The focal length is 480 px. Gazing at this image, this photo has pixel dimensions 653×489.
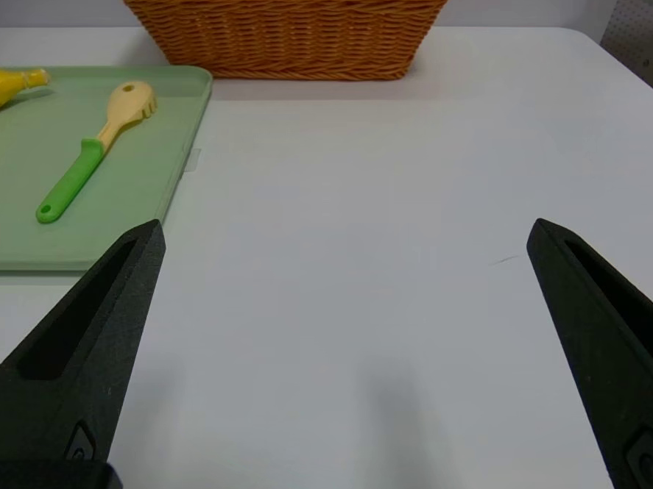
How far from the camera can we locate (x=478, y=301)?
9.88 inches

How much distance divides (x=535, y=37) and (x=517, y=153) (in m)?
0.268

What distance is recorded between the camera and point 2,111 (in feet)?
1.292

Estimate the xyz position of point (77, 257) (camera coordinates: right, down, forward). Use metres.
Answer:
(-0.141, 0.007, 0.263)

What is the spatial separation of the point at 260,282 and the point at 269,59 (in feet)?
0.858

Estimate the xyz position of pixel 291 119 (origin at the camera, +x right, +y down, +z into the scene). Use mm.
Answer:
(-30, -103, 395)

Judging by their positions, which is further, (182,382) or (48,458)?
(182,382)

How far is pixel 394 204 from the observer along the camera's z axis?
0.311 meters

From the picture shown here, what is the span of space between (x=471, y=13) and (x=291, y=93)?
0.909 feet

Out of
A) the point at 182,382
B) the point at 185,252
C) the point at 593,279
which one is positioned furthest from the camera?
the point at 185,252

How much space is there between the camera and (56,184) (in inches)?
11.83

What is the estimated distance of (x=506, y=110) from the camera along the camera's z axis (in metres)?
0.414

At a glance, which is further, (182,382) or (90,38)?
(90,38)

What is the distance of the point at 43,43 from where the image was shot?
535mm

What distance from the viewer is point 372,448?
189 mm

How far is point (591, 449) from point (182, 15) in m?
0.413

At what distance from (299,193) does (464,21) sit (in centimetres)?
38.9

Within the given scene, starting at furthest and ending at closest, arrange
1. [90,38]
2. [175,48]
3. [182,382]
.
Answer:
[90,38] → [175,48] → [182,382]

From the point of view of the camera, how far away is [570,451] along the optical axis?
0.192 m

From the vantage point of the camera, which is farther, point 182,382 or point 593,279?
point 182,382

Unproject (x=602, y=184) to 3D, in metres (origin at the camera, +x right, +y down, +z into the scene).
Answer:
(0.187, -0.040, 0.333)

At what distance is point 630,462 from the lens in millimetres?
80

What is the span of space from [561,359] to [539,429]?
41 mm
